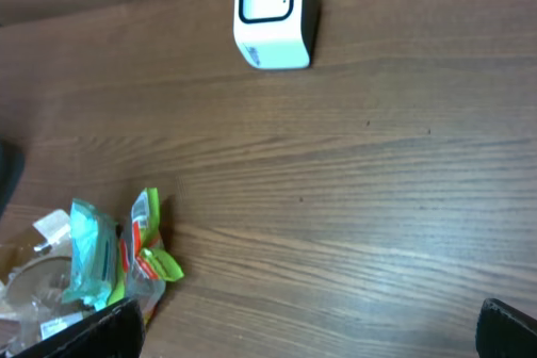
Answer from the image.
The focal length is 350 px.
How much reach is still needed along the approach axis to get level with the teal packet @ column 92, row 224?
11 inches
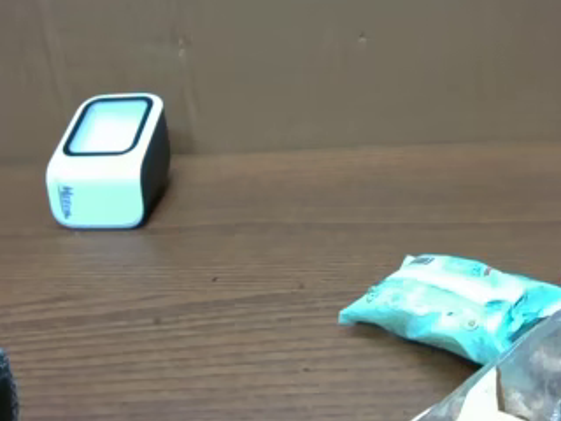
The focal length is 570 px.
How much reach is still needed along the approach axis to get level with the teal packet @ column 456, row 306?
7 inches
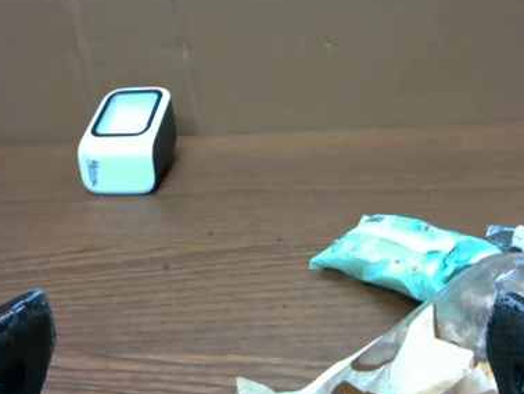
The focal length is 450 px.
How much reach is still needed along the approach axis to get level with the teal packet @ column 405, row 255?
7 inches
